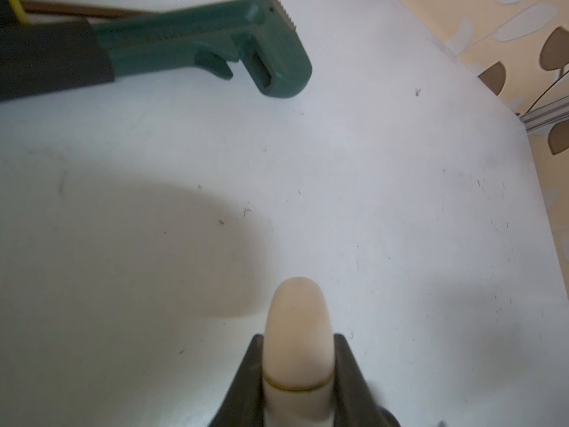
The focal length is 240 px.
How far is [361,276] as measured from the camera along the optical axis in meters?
0.177

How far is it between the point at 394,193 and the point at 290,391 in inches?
7.77

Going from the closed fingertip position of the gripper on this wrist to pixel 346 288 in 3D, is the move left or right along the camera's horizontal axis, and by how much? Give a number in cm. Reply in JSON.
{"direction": "right", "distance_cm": 3.9}

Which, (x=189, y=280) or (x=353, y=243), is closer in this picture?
(x=189, y=280)

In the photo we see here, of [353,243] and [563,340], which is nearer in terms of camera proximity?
[353,243]

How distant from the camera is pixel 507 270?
0.314 meters

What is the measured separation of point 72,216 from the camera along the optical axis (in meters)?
0.105

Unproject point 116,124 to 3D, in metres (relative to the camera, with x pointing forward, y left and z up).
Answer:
(0.120, 0.080, 0.040)

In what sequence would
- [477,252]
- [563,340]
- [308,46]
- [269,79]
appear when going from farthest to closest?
[563,340] → [477,252] → [308,46] → [269,79]

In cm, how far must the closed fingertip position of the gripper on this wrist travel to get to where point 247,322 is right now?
4.5

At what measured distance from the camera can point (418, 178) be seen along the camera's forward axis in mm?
246

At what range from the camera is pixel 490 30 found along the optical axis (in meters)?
0.373

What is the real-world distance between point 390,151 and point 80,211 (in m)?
0.234

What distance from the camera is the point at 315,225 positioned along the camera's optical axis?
165mm

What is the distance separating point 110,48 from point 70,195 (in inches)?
2.52

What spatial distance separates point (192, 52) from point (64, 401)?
6.07 inches

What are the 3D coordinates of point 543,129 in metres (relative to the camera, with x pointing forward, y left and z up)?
(0.540, -0.636, 0.193)

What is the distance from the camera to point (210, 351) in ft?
0.394

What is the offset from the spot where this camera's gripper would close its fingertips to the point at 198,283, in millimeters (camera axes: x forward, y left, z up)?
(29, 48, 18)

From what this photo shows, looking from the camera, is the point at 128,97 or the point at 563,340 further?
the point at 563,340

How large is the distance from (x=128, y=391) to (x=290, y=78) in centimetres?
17.4

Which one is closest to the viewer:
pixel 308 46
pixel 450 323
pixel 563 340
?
pixel 308 46

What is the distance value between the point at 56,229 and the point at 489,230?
429 mm

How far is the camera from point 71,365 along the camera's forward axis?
9.7 cm

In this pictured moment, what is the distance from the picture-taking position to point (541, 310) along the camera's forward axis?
1.137 ft

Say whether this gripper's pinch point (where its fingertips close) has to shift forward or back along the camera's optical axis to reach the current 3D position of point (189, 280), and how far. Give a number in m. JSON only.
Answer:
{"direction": "forward", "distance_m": 0.028}

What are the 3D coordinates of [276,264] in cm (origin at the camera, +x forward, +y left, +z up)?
(14.5, 0.4, -2.9)
